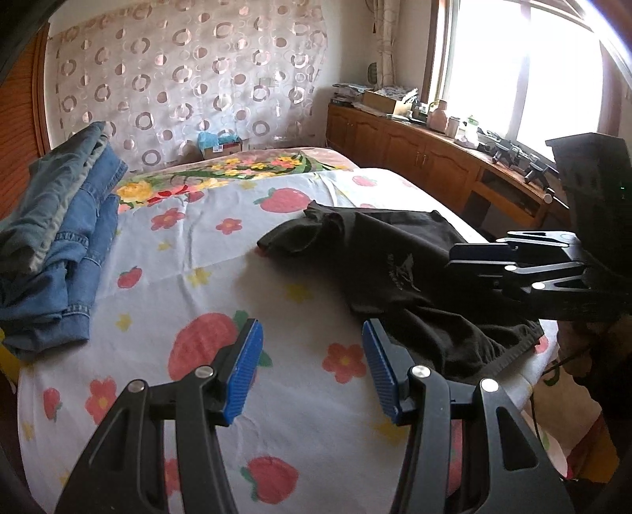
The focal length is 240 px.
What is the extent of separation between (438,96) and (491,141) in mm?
667

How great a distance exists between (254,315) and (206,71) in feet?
6.450

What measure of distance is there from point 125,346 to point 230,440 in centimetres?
12.4

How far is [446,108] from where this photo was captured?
1220 mm

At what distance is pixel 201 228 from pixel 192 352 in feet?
0.568

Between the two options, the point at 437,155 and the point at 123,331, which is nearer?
the point at 123,331

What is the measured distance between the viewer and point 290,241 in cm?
23.9

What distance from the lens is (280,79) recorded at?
1542 mm

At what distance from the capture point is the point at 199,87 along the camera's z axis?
1.323 meters

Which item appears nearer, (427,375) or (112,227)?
(427,375)

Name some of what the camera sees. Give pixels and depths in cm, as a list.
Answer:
- bed (166, 253): 24.7 cm

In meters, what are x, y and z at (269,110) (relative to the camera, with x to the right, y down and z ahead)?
(-0.373, -1.253, 1.691)

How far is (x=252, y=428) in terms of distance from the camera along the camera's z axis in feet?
0.431

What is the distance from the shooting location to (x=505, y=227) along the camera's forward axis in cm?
124.2

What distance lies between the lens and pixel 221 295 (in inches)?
8.40

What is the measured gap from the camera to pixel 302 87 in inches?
65.15

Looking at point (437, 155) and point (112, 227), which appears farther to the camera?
point (437, 155)

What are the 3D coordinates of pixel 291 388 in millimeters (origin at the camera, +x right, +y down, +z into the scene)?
(-17, 90, 157)
